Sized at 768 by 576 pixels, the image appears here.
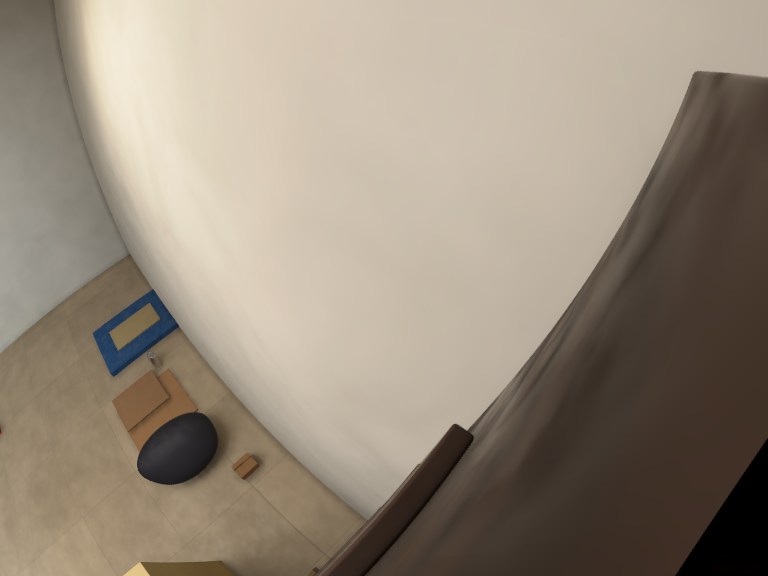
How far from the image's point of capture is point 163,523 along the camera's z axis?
1.340m

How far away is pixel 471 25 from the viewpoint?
123mm

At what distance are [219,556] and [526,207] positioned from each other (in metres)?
2.081

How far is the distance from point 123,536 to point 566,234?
2.403 m

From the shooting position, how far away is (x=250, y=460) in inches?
63.91

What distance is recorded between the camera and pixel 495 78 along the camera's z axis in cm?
13.3

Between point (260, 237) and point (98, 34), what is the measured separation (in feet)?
2.617

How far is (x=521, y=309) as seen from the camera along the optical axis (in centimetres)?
20.0

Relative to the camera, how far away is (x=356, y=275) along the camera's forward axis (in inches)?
11.72

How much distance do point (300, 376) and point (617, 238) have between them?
0.593 meters

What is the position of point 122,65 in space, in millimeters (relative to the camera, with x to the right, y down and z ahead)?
(-514, -437, 438)

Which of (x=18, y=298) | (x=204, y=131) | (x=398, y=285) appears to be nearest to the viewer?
(x=398, y=285)

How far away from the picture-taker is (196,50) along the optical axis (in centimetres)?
26.4

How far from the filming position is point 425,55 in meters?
0.146

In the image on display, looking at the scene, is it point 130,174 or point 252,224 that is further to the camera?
point 130,174

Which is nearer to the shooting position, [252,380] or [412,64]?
[412,64]

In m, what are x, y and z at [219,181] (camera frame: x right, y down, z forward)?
(-0.206, -0.133, 0.384)

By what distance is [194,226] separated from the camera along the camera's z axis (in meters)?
0.561

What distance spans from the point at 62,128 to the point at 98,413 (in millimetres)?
2091

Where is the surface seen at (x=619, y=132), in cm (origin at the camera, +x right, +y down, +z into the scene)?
(9.8, -6.5, 11.0)

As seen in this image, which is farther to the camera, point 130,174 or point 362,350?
point 130,174

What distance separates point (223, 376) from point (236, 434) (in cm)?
36.8

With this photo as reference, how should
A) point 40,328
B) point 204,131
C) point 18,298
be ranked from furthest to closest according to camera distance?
point 40,328 > point 18,298 > point 204,131
